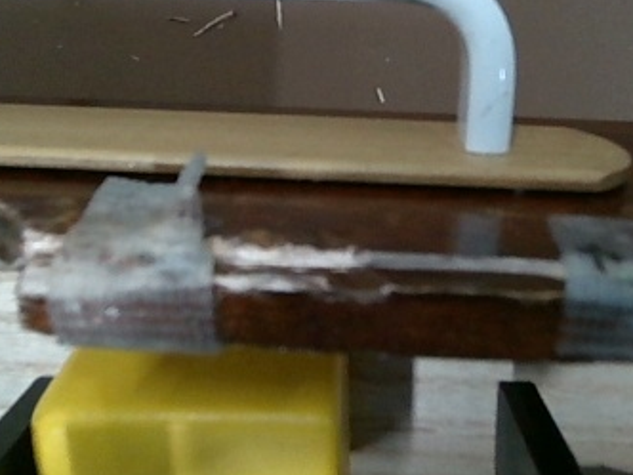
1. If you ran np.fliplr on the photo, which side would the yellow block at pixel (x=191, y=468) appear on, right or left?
right
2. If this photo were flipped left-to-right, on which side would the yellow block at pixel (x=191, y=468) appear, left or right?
right
